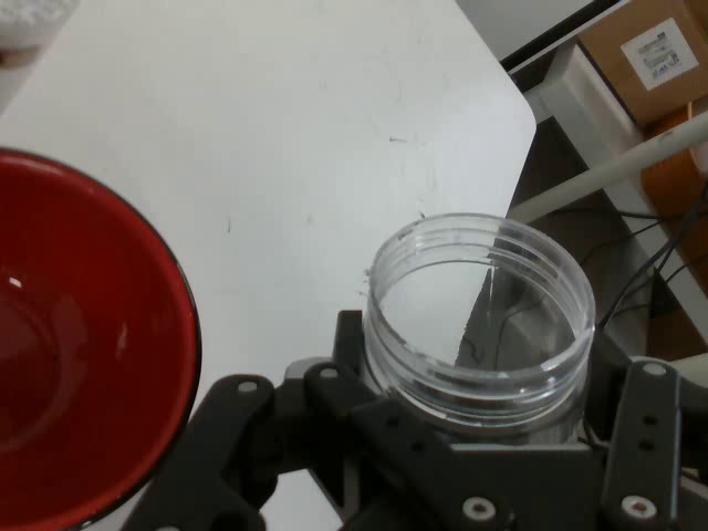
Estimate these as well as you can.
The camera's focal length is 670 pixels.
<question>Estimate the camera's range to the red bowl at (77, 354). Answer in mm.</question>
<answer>319</answer>
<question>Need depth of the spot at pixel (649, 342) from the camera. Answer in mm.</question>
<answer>1582</answer>
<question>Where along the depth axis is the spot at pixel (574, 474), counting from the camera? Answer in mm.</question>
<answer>114</answer>
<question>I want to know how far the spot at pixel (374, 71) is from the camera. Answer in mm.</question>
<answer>595</answer>
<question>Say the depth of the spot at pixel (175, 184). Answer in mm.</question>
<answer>404</answer>
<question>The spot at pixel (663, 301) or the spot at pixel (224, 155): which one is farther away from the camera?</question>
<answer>spot at pixel (663, 301)</answer>
